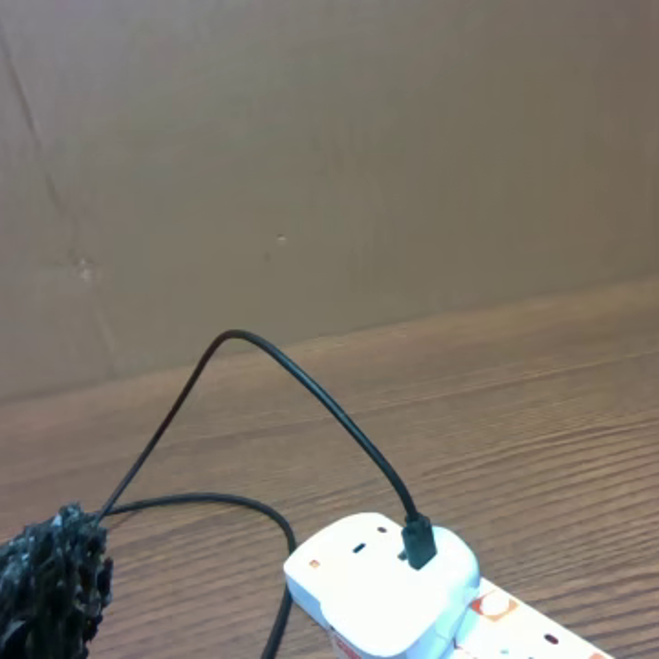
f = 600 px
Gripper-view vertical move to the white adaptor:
down
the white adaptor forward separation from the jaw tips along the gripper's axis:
4 inches
